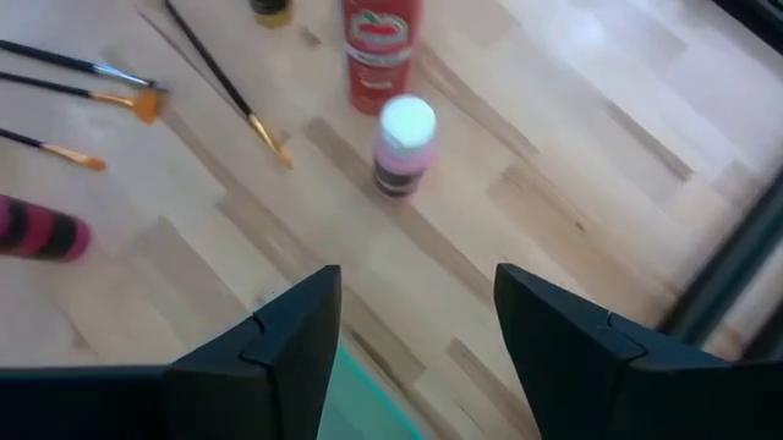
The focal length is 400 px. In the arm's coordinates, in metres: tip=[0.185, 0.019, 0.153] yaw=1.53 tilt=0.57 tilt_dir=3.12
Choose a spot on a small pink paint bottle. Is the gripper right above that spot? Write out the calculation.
Small pink paint bottle: at (404, 147)
Going straight down, the gripper lands at: (407, 296)
Gap right in the image ≈ -0.005 m
Gap up in the image ≈ 0.070 m
Image right, in the arm's axes = (cos(yaw), sin(yaw)) = (cos(1.53), sin(1.53)) = (0.041, 0.999)
Image up, in the arm's axes = (-sin(yaw), cos(yaw)) = (-0.999, 0.041)
Move = gap right × image right + gap up × image up = -0.005 × (0.041, 0.999) + 0.070 × (-0.999, 0.041) = (-0.070, -0.002) m
Target = tip + move = (0.185, 0.019) + (-0.070, -0.002) = (0.115, 0.017) m
Distance to move = √((-0.070)² + (-0.002)²) = 0.070 m
Lined up (within 0.02 m)? 0.070 ≥ 0.02, so no
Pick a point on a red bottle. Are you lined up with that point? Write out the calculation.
Red bottle: at (381, 53)
Going straight down, the gripper lands at: (407, 296)
Gap right in the image ≈ -0.017 m
Gap up in the image ≈ 0.133 m
Image right, in the arm's axes = (cos(yaw), sin(yaw)) = (cos(1.53), sin(1.53)) = (0.041, 0.999)
Image up, in the arm's axes = (-sin(yaw), cos(yaw)) = (-0.999, 0.041)
Move = gap right × image right + gap up × image up = -0.017 × (0.041, 0.999) + 0.133 × (-0.999, 0.041) = (-0.134, -0.012) m
Target = tip + move = (0.185, 0.019) + (-0.134, -0.012) = (0.051, 0.007) m
Distance to move = √((-0.134)² + (-0.012)²) = 0.135 m
Lined up (within 0.02 m)? 0.135 ≥ 0.02, so no
